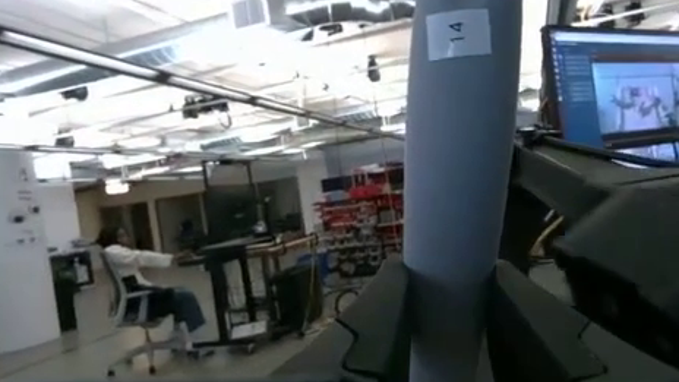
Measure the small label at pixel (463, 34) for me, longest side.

1 centimeter

